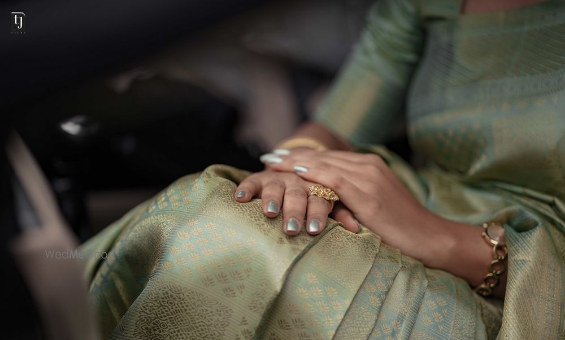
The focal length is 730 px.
the spot at (538, 100) distance from viewpoint: 63.6 cm
sensor-to-gold bangle at pixel (496, 257) distance: 62.3 cm
depth reading for the spot at (109, 52): 42.6 cm
